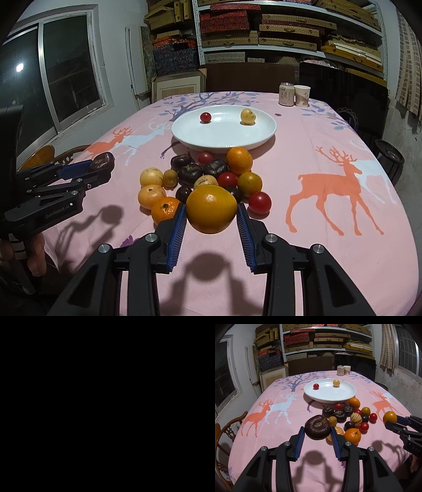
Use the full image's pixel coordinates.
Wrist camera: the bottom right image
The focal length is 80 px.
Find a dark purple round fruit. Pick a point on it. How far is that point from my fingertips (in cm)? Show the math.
Where the fingertips would meet: pixel (317, 429), depth ≈ 13.1 cm
Dark purple round fruit: pixel (318, 427), depth ≈ 11.6 cm
Forward = object depth - fingertip depth = 11.6 - 13.1 = -1.5 cm
Right of the fingertips ≈ 0.1 cm
Down from the fingertips ≈ -0.7 cm
Total distance = sqrt(forward^2 + right^2 + down^2) = sqrt((-1.5)^2 + 0.1^2 + (-0.7)^2) = 1.7 cm
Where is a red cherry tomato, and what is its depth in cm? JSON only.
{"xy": [316, 386], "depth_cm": 41.1}
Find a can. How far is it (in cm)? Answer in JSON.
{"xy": [340, 370], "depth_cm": 60.7}
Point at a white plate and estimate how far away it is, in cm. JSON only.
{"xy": [344, 399], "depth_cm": 28.3}
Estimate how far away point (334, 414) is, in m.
0.252
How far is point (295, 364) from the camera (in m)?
1.270
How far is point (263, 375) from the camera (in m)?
1.222
